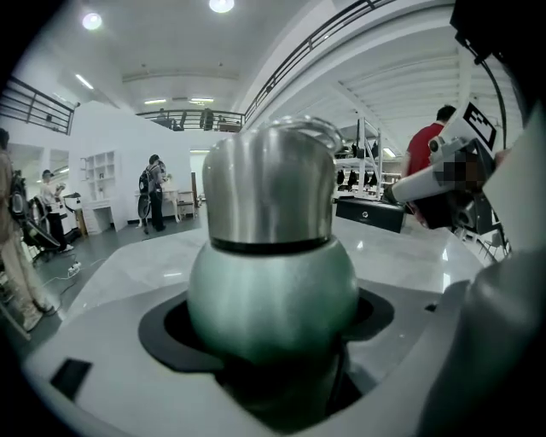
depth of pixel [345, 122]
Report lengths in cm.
286.5 centimetres

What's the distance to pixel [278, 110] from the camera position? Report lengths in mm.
2333 millimetres

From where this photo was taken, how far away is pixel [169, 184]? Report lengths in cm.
274.7 centimetres

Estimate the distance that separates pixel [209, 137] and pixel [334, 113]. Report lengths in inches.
173.8 inches

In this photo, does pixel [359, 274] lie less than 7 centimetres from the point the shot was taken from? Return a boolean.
false

